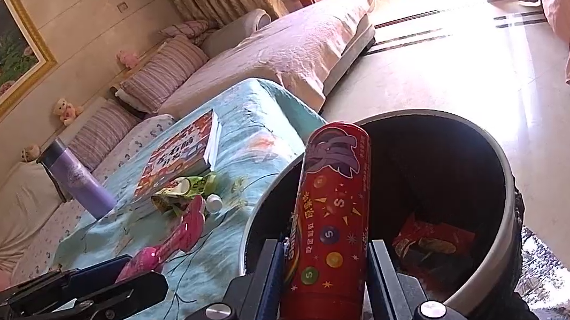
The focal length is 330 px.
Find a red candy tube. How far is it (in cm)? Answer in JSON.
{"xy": [328, 241], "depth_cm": 11.0}
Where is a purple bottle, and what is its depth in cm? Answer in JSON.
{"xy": [79, 179], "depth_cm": 53.0}
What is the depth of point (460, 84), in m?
1.23
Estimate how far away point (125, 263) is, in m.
0.19
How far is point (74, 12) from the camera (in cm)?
195.0
